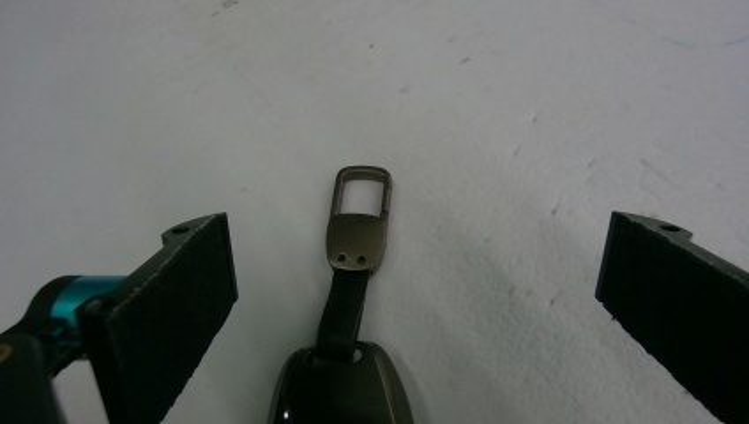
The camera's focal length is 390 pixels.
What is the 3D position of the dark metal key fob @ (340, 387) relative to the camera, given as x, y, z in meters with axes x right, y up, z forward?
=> [-0.009, -0.046, 0.099]
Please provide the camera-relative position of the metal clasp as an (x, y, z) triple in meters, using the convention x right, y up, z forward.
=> [-0.006, -0.007, 0.132]
